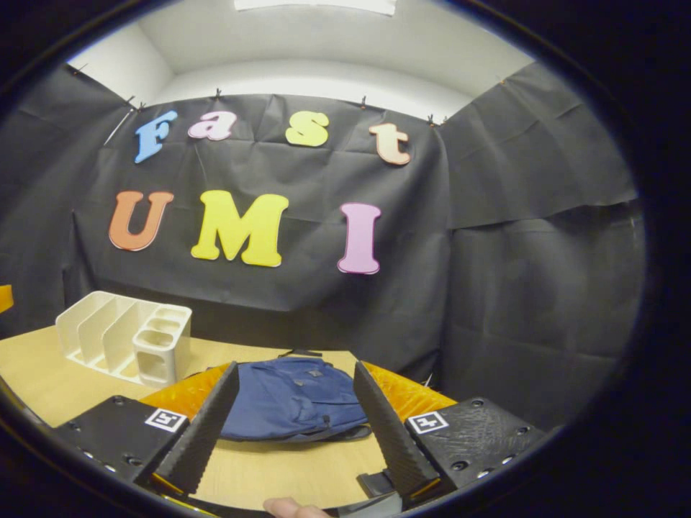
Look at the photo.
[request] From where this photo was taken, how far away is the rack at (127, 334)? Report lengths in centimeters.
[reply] Close to 38.0 cm.
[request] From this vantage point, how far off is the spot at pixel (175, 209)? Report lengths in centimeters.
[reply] 73.2 cm, roughly.
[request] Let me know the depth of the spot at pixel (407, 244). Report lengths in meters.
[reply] The spot at pixel (407, 244) sits about 0.946 m away.
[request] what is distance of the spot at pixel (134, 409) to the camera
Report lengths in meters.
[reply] Roughly 0.037 m from the viewpoint.
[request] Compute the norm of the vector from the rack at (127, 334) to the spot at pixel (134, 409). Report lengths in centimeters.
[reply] 61.4 cm or so.
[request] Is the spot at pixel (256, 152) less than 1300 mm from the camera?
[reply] Yes.
